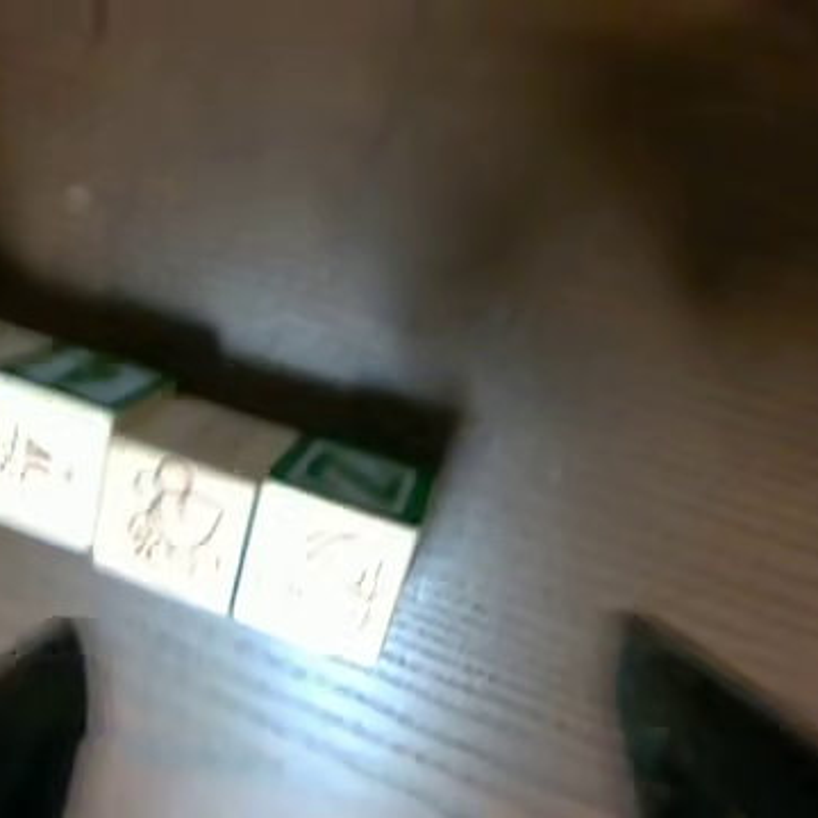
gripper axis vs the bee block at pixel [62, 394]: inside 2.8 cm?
nope
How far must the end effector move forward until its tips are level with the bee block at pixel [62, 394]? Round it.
0.06 m
